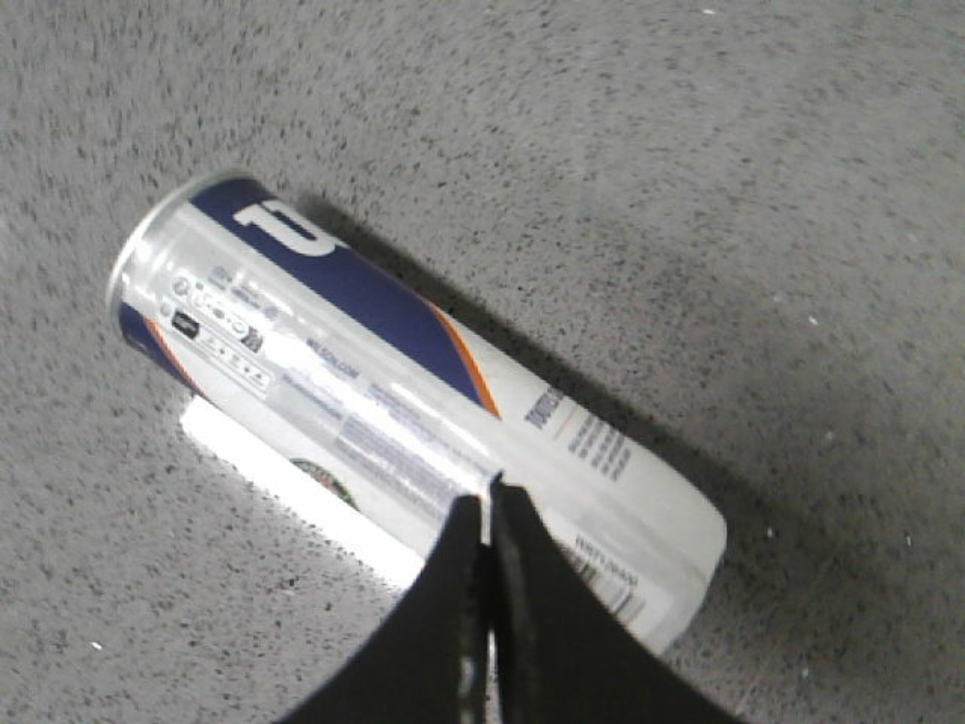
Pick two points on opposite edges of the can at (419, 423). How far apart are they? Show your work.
Actual size ≈ 20.7 cm
Edges: (137, 228), (694, 613)
Size in pixels = √((694 - 137)² + (613 - 228)²) = 677 px
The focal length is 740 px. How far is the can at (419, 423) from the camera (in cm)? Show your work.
Distance = focal length × actual size / size in pixels = 740 × 20.7 / 677 = 22.6 cm
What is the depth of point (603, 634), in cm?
7.5
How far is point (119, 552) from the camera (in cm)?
30.2
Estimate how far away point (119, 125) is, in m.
0.33
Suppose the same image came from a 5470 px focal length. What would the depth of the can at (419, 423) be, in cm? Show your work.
Distance = focal length × actual size / size in pixels = 5470 × 20.7 / 677 = 167.3 cm
